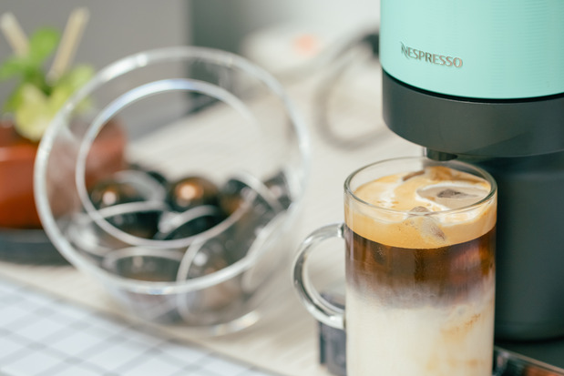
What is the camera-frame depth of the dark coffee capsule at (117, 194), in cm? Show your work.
Edge pixels: (90, 199), (137, 190)
Actual size parallel to the image plane ≈ 3.0 cm
Apparent size = √((137 - 90)² + (199 - 190)²) = 48 px
Focal length ≈ 1760 px
Depth = focal length · actual size / apparent size = 1760 · 3.0 / 48 = 110.0 cm
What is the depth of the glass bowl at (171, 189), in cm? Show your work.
Edge pixels: (178, 46), (178, 325)
Actual size parallel to the image plane ≈ 17.5 cm
Apparent size = 325 - 46 = 279 px
Depth = focal length · actual size / apparent size = 1760 · 17.5 / 279 = 110.4 cm
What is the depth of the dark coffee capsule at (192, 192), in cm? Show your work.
Edge pixels: (166, 200), (218, 190)
Actual size parallel to the image plane ≈ 3.4 cm
Apparent size = √((218 - 166)² + (200 - 190)²) = 53 px
Depth = focal length · actual size / apparent size = 1760 · 3.4 / 53 = 112.9 cm
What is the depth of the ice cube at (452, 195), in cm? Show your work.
Edge pixels: (416, 193), (489, 193)
Actual size parallel to the image plane ≈ 3.7 cm
Apparent size = 489 - 416 = 73 px
Depth = focal length · actual size / apparent size = 1760 · 3.7 / 73 = 89.2 cm
